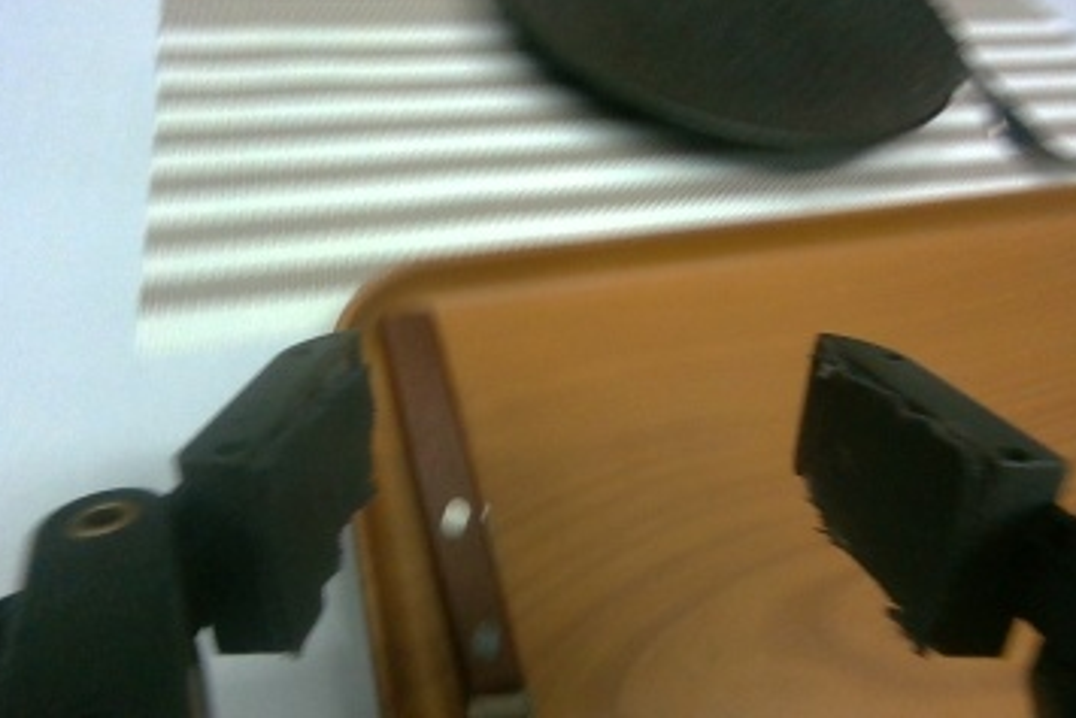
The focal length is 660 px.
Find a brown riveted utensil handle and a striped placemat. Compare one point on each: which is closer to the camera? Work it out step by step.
Brown riveted utensil handle: pixel (413, 355), depth ≈ 17.6 cm
Striped placemat: pixel (374, 143), depth ≈ 23.2 cm
Comparison: 17.6 < 23.2
Closer: brown riveted utensil handle
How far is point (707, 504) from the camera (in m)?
0.17
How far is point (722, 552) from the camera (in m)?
0.16
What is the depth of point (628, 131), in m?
0.25
